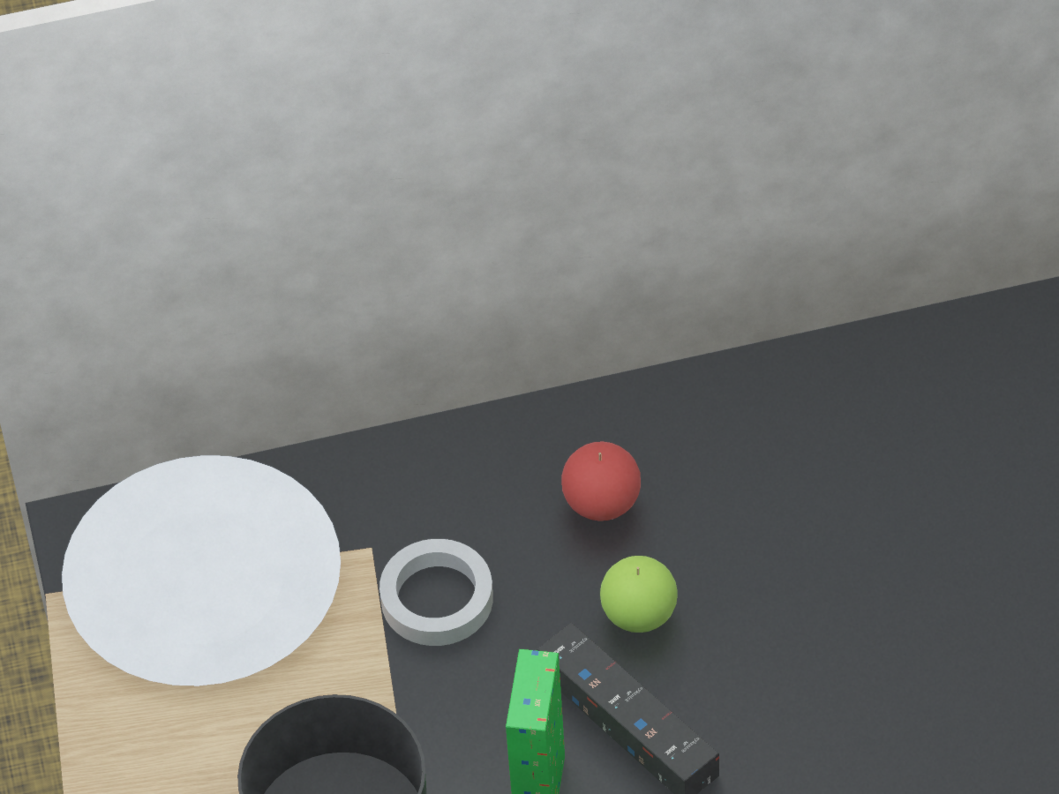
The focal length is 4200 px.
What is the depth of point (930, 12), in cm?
416.8
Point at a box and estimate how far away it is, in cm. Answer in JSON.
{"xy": [536, 725], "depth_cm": 371.7}
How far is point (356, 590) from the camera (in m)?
4.02
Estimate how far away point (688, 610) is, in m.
4.00
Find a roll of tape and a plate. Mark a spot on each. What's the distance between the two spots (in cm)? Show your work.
Roll of tape: at (444, 625), depth ≈ 396.8 cm
Plate: at (201, 570), depth ≈ 404.1 cm
Gap across the image ≈ 24.0 cm
Depth gap = 404.1 − 396.8 = 7.3 cm
Straight-line distance = √(gap across the image² + depth gap²) = √(24.0² + 7.3²) = 25.1 cm
